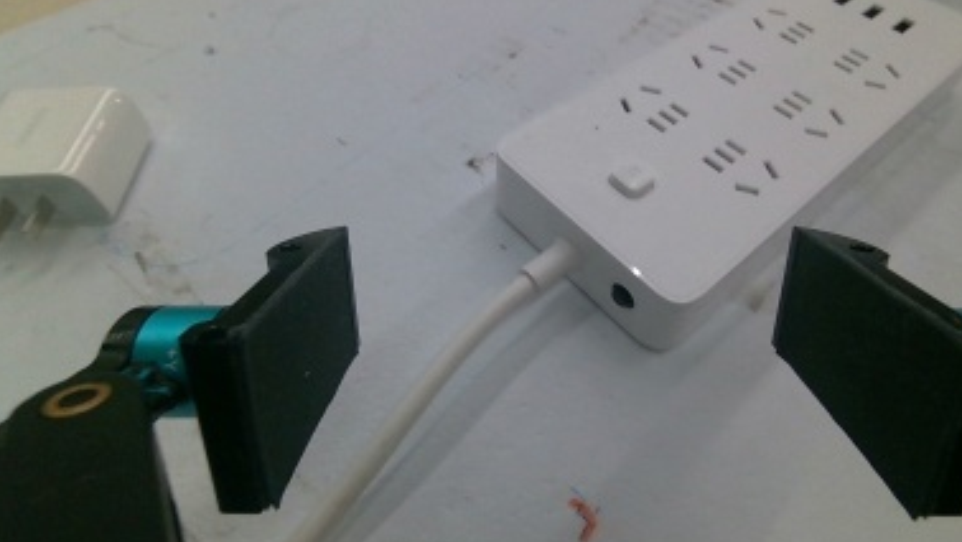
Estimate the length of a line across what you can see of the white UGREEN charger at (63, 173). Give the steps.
True size ≈ 5.2 cm
Edge pixels: (60, 91), (65, 225)
Size in the image = √((65 - 60)² + (225 - 91)²) = 134 px
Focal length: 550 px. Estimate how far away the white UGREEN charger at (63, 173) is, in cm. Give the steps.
Depth = focal length · true size / size in the image = 550 · 5.2 / 134 = 21.3 cm
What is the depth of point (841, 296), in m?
0.089
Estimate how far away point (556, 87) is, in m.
0.257
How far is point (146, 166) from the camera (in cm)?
22.7
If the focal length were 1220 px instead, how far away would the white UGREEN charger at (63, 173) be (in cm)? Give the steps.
Depth = focal length · true size / size in the image = 1220 · 5.2 / 134 = 47.3 cm
